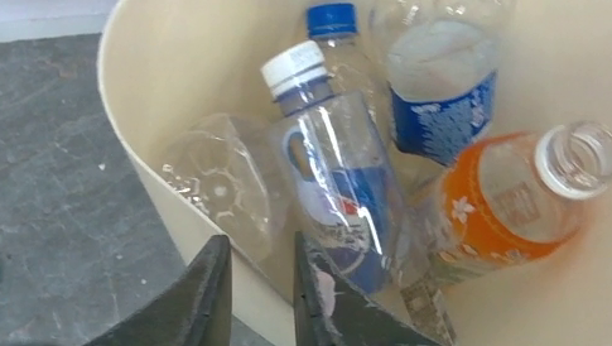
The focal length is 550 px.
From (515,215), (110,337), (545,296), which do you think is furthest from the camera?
(545,296)

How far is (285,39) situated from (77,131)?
0.724 feet

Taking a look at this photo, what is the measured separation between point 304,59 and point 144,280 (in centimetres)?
23.1

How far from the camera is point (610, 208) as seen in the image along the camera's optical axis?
24.1cm

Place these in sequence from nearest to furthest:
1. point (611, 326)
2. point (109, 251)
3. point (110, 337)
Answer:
point (110, 337)
point (611, 326)
point (109, 251)

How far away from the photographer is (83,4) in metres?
0.463

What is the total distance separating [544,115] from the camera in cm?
28.0

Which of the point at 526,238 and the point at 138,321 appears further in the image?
the point at 526,238

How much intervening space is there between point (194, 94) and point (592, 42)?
179 millimetres

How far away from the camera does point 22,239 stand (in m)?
0.387

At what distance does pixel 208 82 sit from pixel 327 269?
155 millimetres

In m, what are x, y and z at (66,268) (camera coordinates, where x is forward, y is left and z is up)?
(0.385, 0.175, -0.070)

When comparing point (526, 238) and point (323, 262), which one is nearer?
point (323, 262)

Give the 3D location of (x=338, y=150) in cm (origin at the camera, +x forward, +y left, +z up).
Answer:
(24.2, -1.4, 1.0)

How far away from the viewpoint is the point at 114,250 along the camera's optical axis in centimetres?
39.6

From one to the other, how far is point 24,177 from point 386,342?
1.305 feet

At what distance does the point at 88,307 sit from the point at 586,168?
0.324 metres

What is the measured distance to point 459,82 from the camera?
0.891ft

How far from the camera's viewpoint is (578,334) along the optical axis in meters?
0.225

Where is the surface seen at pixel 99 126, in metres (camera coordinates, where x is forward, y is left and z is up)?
(0.428, 0.167, 0.037)

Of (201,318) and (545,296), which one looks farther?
(545,296)

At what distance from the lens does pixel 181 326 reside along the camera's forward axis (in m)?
0.084

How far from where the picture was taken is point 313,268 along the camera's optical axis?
0.114 meters
